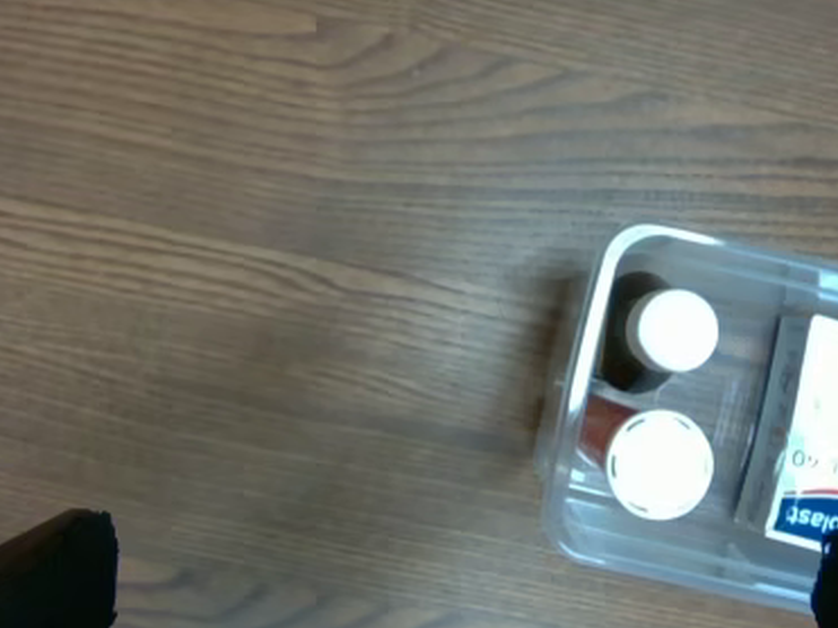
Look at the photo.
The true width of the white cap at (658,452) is 3 cm.
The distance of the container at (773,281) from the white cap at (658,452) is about 12 cm.
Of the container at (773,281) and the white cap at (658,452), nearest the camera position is the white cap.
